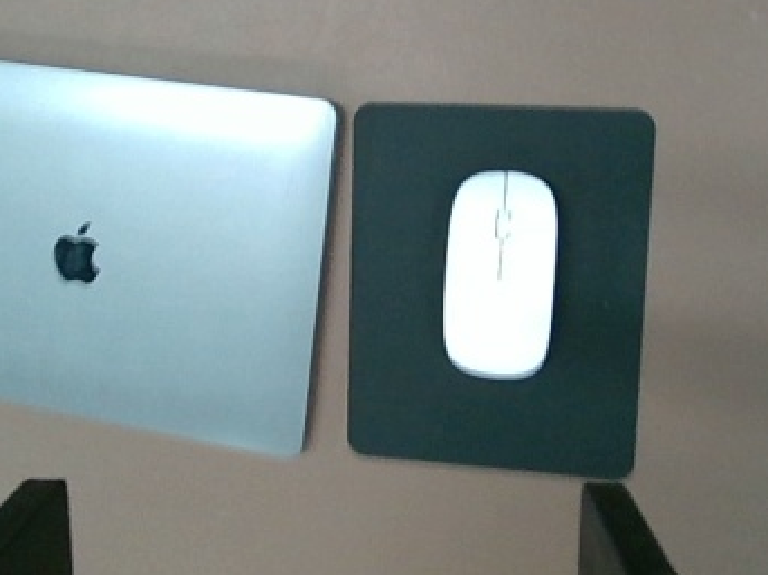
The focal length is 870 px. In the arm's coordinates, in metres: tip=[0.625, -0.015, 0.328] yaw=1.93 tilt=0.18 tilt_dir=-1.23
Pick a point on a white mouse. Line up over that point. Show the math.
White mouse: pixel (500, 274)
Where the gripper would land: (465, 263)
Gap right in the picture: about 0.019 m
Gap up in the picture: about -0.006 m
Picture right, in the arm's axes = (cos(yaw), sin(yaw)) = (cos(1.93), sin(1.93)) = (-0.352, 0.936)
Picture up, in the arm's axes = (-sin(yaw), cos(yaw)) = (-0.936, -0.352)
Move = gap right * picture right + gap up * picture up = 0.019 * (-0.352, 0.936) + (-0.006) * (-0.936, -0.352) = (-0.001, 0.020) m
New position = tip + move = (0.625, -0.015) + (-0.001, 0.020) = (0.624, 0.005) m
Length of the move = sqrt((-0.001)^2 + 0.020^2) = 0.02002 m
Already lined up (within 0.02 m)? 0.02002 >= 0.02, so no
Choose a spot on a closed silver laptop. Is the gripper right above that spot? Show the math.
Closed silver laptop: pixel (83, 244)
Where the gripper would land: (465, 263)
Gap right in the picture: about -0.230 m
Gap up in the picture: about 0.008 m
Picture right, in the arm's axes = (cos(yaw), sin(yaw)) = (cos(1.93), sin(1.93)) = (-0.352, 0.936)
Picture up, in the arm's axes = (-sin(yaw), cos(yaw)) = (-0.936, -0.352)
Move = gap right * picture right + gap up * picture up = -0.230 * (-0.352, 0.936) + 0.008 * (-0.936, -0.352) = (0.073, -0.218) m
New position = tip + move = (0.625, -0.015) + (0.073, -0.218) = (0.698, -0.233) m
Length of the move = sqrt(0.073^2 + (-0.218)^2) = 0.230 m
Lined up (within 0.02 m)? 0.230 >= 0.02, so no
